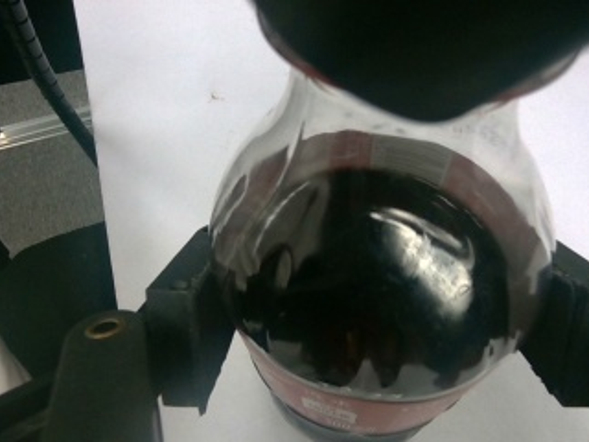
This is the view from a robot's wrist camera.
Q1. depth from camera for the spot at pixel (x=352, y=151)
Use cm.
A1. 6.5 cm.

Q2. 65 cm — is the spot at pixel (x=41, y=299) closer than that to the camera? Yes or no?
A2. Yes.

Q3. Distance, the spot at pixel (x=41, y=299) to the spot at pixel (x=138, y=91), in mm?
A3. 179 mm.

